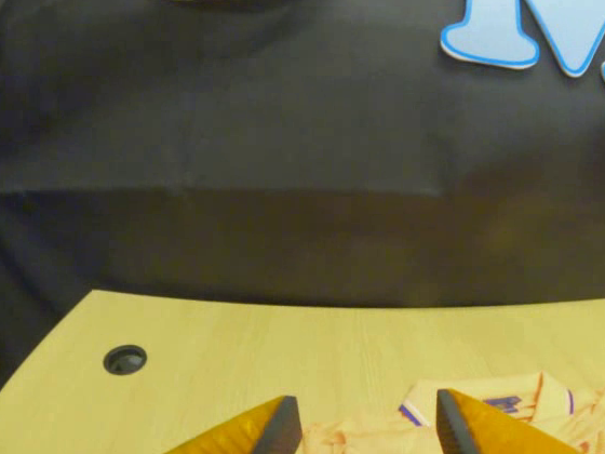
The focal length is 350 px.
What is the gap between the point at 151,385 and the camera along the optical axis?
0.311 metres

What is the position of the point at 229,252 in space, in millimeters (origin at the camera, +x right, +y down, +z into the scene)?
(-96, 36, 443)

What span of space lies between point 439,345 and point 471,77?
37.5cm

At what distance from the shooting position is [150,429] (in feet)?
0.825

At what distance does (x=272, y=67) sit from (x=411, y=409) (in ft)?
1.453

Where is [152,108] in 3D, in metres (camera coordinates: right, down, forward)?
(-0.199, -0.172, 0.395)

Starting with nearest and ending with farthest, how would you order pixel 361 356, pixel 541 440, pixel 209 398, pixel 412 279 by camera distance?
pixel 541 440
pixel 209 398
pixel 361 356
pixel 412 279

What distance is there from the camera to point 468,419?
0.096m

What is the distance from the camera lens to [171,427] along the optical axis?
0.845ft

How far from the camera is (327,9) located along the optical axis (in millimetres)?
344

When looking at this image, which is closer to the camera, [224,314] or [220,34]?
[220,34]

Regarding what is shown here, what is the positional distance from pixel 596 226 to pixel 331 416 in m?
0.464

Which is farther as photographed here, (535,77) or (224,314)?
(224,314)

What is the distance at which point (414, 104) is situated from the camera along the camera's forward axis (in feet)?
1.198

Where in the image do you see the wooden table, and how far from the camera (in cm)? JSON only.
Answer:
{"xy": [325, 359], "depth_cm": 35.9}

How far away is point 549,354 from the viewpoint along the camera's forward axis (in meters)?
0.324

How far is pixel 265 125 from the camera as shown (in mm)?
389

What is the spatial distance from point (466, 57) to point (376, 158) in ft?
0.597
